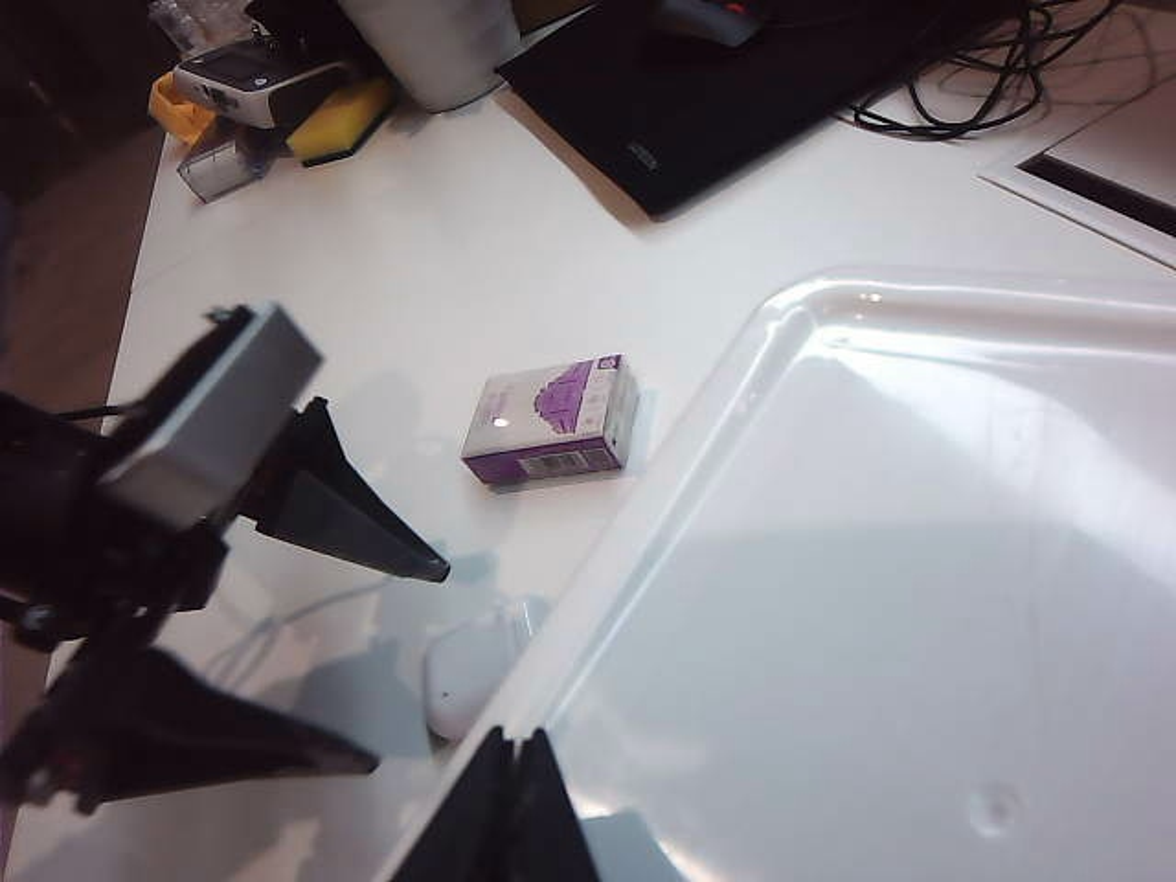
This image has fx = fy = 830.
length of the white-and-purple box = 0.080 metres
